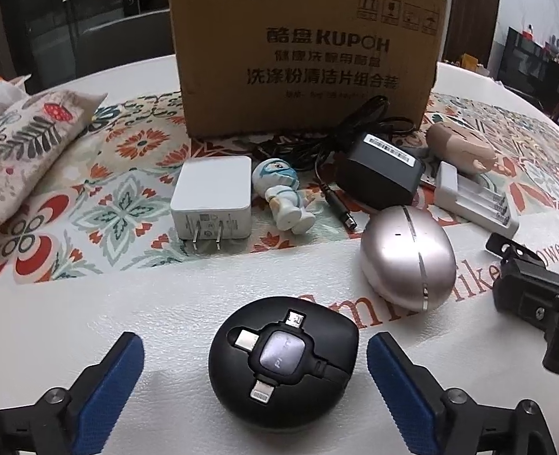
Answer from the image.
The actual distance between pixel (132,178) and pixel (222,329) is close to 157 millimetres.
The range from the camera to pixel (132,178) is 206 millimetres.
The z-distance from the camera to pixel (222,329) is 104 millimetres.
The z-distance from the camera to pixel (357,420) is 100 millimetres.
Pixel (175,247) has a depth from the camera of 160 millimetres.
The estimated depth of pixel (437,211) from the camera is 194 millimetres.
